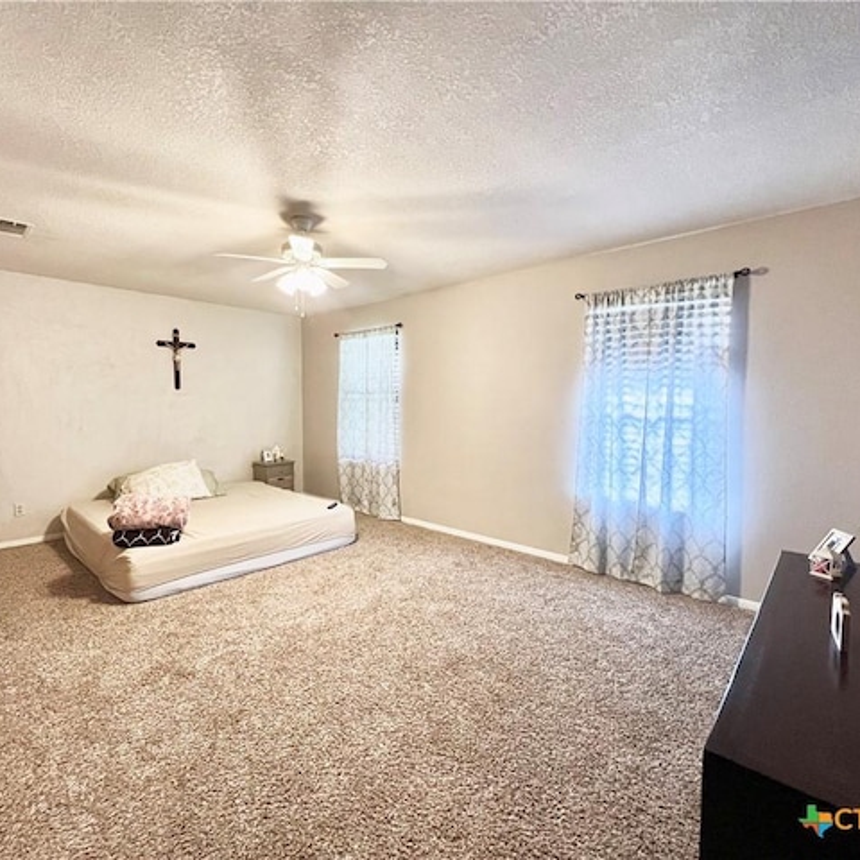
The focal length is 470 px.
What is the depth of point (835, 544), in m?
1.734
